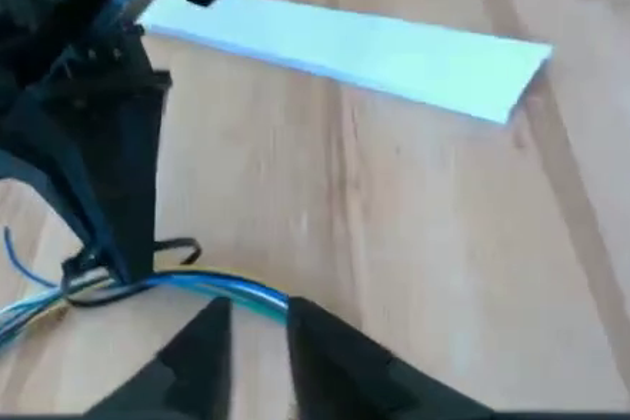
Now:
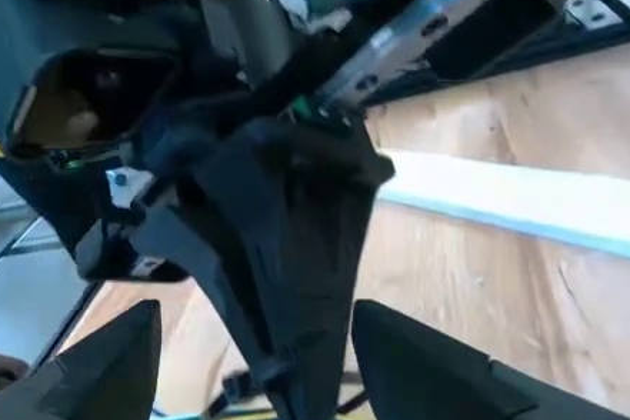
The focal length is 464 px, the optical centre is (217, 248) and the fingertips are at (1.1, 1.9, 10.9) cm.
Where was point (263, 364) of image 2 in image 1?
[92, 247]
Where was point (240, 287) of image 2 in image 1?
[66, 195]
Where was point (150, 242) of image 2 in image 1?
out of view
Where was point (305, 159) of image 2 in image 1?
[82, 101]
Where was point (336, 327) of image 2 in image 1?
[143, 214]
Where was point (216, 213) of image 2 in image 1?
[32, 147]
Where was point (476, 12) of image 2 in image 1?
out of view
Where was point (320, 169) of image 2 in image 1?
[101, 99]
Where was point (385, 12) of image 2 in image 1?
out of view
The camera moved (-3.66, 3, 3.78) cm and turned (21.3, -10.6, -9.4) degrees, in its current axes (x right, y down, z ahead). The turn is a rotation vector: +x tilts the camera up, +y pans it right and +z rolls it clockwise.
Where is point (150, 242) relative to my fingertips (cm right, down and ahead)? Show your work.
Match in image 1: out of view, so can't triangulate
Estimated depth ~ 15.3 cm
Right of the camera = (x - centre x) * depth / focal length = (150 - 217) * 15.3 / 464 = -2.2 cm
Down from the camera = (y - centre y) * depth / focal length = (242 - 248) * 15.3 / 464 = -0.2 cm
Offset = (right, down, depth) - fingertips = (-2.2, -0.2, 15.3) - (1.1, 1.9, 10.9) = (-3.3, -2.1, 4.4) cm
Between the fingers? no
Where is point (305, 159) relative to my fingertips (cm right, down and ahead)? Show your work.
Match in image 1: (82, 101)
Lens distortion: small
Without the rotation = (82, 101) rotated by (-21.3, 10.6, 9.4) degrees = (186, 268)
Shift in x = 186 - 305 = -119 px
Pixels from centre = 186 - 217 = -31 px
Depth = (focal length * move right - pixels from centre * move ahead) / shift = (464 * (-3.66) - (-31) * 3.78) / (-119) = (-1698.24 - (-117.18)) / (-119) = -1581.06 / (-119) = 13.3 cm
Right of the camera = (x - centre x) * depth / focal length = (305 - 217) * 13.3 / 464 = 2.5 cm
Down from the camera = (y - centre y) * depth / focal length = (159 - 248) * 13.3 / 464 = -2.6 cm
Offset = (right, down, depth) - fingertips = (2.5, -2.6, 13.3) - (1.1, 1.9, 10.9) = (1.4, -4.5, 2.4) cm
Between the fingers? no
